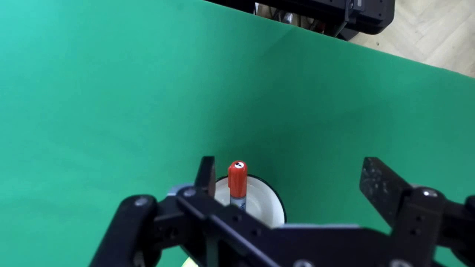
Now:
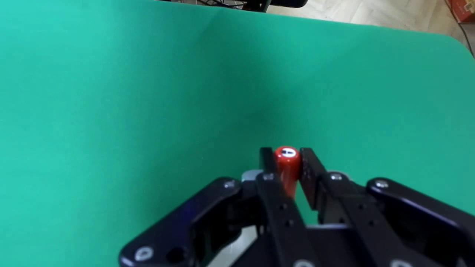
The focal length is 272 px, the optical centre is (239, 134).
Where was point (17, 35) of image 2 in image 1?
[126, 25]
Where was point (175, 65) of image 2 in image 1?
[239, 73]
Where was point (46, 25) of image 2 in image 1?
[147, 20]
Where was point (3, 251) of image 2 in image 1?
[85, 189]
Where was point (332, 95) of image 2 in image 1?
[379, 131]
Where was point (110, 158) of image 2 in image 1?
[170, 140]
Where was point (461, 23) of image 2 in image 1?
out of view
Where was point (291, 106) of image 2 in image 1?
[333, 132]
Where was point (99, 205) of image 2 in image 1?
[154, 175]
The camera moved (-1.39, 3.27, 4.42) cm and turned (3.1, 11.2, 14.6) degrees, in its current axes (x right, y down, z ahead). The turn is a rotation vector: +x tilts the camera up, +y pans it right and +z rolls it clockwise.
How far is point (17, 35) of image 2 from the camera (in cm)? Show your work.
Same point in image 1: (126, 25)
Lens distortion: small
Corrected for the turn = (126, 25) rotated by (-3.1, -11.2, -14.6) degrees = (35, 72)
Parallax in y = 72 - 35 = 37 px
Pixels from centre = 72 - 134 = -62 px
Depth = (focal length * move down - pixels from centre * move ahead) / parallax = (272 * 3.27 - (-62) * 4.42) / 37 = (889.44 - (-274.04)) / 37 = 1163.48 / 37 = 31.4 cm
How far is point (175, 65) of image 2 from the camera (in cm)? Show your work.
Same point in image 1: (239, 73)
Lens distortion: small
Corrected for the turn = (239, 73) rotated by (-3.1, -11.2, -14.6) degrees = (172, 96)
Parallax in y = 96 - 65 = 31 px
Pixels from centre = 96 - 134 = -38 px
Depth = (focal length * move down - pixels from centre * move ahead) / parallax = (272 * 3.27 - (-38) * 4.42) / 31 = (889.44 - (-167.96)) / 31 = 1057.4 / 31 = 34.1 cm
